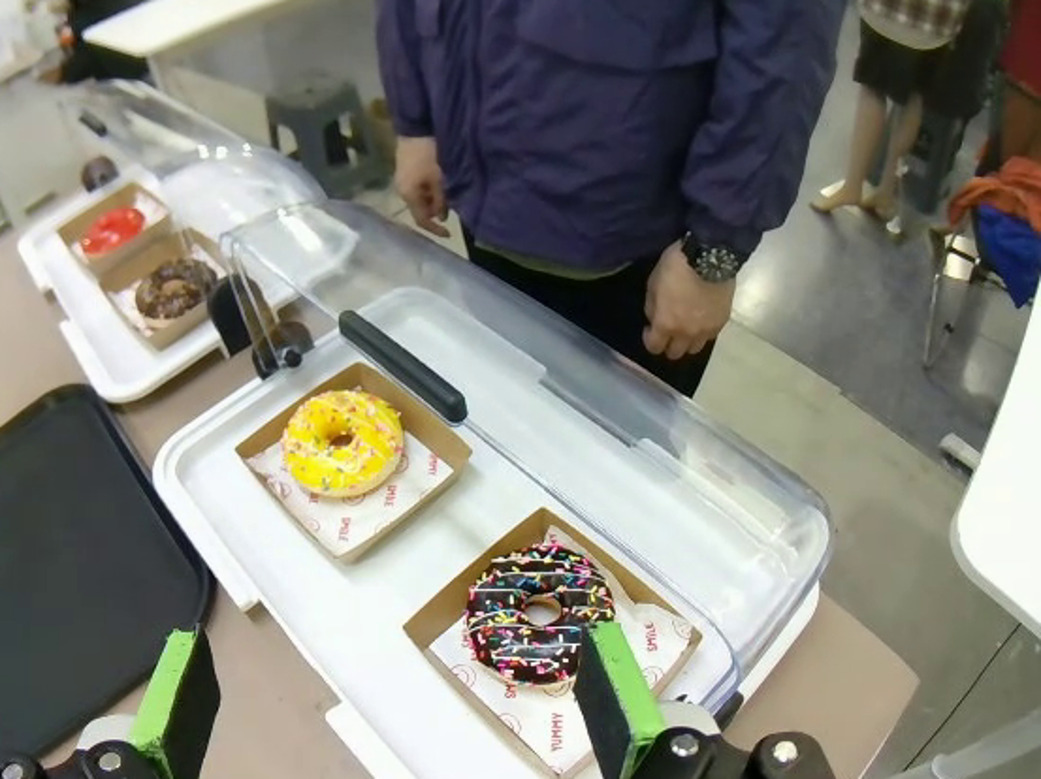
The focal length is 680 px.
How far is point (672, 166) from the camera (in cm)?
57.2
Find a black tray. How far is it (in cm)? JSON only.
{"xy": [55, 572], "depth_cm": 50.9}
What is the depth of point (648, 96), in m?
0.507
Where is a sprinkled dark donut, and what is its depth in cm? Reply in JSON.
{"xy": [177, 288], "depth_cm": 67.8}
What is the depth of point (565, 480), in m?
0.507
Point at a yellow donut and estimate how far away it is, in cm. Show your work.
Position in the image: (345, 441)
Edges: (283, 448), (401, 440)
Span in the image = √((401 − 283)² + (448 − 440)²) = 118 px
Real span ≈ 9.1 cm
Depth = focal length × real span / span in the image = 680 × 9.1 / 118 = 52.4 cm
